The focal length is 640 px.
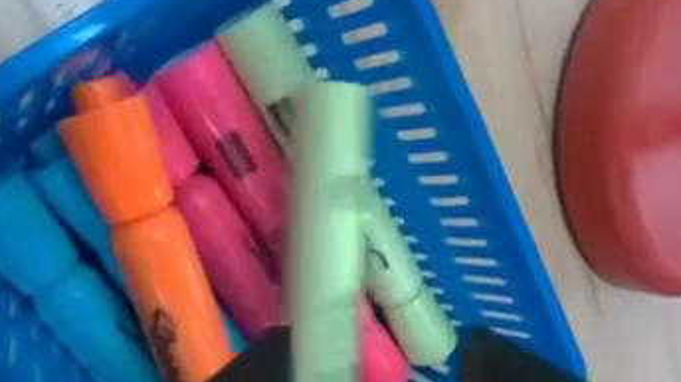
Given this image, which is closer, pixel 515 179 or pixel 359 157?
pixel 359 157

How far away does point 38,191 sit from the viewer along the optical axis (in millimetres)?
134

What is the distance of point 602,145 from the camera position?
24.4 cm

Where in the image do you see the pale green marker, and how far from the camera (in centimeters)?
(329, 175), 14.3 centimeters

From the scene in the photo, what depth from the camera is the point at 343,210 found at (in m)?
0.144

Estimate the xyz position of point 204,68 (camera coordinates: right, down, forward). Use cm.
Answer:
(-3.1, -2.7, 14.6)

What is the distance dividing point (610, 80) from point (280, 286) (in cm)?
15.4

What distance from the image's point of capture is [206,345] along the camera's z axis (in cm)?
13.8

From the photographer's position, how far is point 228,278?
0.505ft

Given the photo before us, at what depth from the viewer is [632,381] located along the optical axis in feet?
0.989

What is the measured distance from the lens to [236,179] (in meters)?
0.154

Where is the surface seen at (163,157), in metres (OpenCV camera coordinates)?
(-0.037, -0.007, 0.134)

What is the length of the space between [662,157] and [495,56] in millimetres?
80

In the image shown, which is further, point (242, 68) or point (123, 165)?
point (242, 68)

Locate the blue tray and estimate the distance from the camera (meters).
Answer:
[450, 175], 0.165 meters

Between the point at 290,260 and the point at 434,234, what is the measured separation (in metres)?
0.054

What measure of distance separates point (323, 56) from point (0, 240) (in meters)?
0.087

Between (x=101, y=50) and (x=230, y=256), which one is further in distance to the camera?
(x=230, y=256)

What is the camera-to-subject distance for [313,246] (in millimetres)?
143
